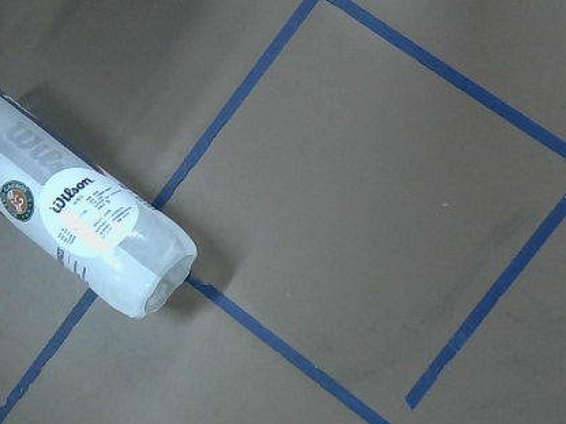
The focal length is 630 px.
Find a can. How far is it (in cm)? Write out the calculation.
Pixel: (74, 209)
Endpoints: (23, 232), (83, 159)
Span in the image = sqrt((83 - 23)^2 + (232 - 159)^2) = 94 px
Actual span: about 6.6 cm
Depth = focal length * actual span / span in the image = 630 * 6.6 / 94 = 44.2 cm
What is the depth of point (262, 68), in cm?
49.2
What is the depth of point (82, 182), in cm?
43.5
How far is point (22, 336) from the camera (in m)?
0.512
